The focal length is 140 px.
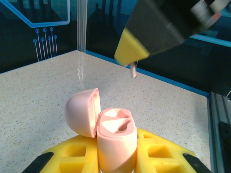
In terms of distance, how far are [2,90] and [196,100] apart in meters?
0.682

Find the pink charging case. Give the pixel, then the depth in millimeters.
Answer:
[117, 138], 61 millimeters

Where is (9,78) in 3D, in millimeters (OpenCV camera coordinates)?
(-376, -28, 493)

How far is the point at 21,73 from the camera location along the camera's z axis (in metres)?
0.530

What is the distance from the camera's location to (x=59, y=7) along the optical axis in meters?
0.650

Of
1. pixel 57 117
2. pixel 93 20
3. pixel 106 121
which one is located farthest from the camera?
pixel 93 20

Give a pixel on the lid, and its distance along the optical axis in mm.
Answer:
[81, 112], 63 mm

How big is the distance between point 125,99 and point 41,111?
260 millimetres

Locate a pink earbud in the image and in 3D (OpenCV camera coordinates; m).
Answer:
(133,70), at (0.022, -0.019, 0.171)

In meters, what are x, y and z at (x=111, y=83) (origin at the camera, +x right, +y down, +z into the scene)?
(-0.014, -0.010, 0.560)

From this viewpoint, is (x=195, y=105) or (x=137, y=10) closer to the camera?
(x=137, y=10)

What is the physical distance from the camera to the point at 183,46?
60.5 cm

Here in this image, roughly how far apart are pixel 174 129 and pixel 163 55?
381mm

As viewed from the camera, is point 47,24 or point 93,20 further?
point 93,20

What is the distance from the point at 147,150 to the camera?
63 millimetres

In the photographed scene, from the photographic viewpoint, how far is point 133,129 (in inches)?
2.64

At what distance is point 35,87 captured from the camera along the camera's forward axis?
470 mm

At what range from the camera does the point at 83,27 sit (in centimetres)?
79.0

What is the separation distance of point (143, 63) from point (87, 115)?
0.695 meters

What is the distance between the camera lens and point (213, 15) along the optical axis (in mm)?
112
